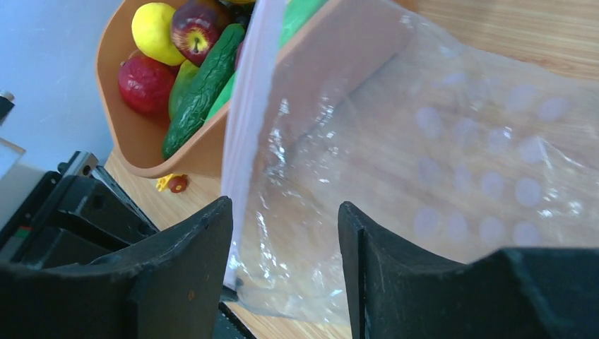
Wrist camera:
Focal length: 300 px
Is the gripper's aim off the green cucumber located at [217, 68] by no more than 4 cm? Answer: No.
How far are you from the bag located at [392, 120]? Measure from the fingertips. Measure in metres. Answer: About 0.260 m.
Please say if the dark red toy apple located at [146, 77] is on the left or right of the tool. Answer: Left.
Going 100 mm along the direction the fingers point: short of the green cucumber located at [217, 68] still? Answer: Yes.
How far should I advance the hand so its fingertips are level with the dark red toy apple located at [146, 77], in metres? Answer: About 0.246 m.
